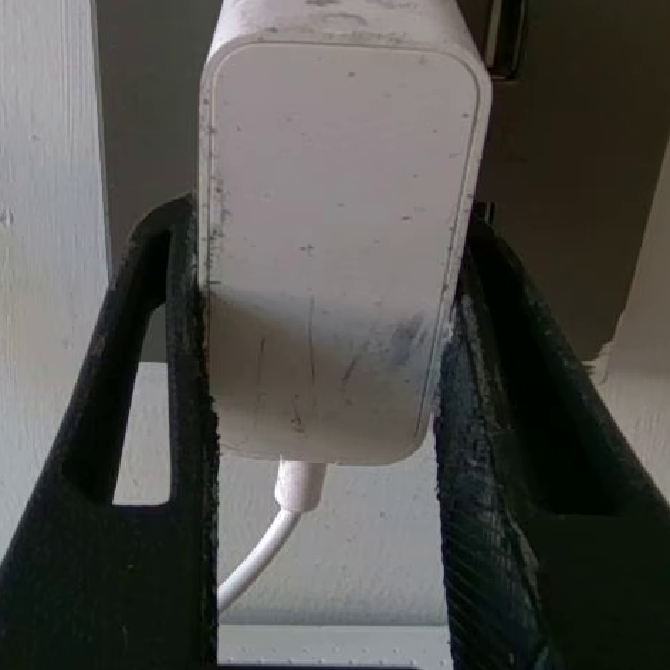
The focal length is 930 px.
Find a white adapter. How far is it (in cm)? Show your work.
Pixel: (342, 75)
Opposite edges: (199, 187), (470, 201)
Apparent size = sqrt((470 - 199)**2 + (201 - 187)**2) = 271 px
True size ~ 3.1 cm
Depth = focal length * true size / apparent size = 930 * 3.1 / 271 = 10.6 cm
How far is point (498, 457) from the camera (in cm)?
8.6
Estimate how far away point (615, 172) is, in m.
0.149
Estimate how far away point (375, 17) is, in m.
0.101
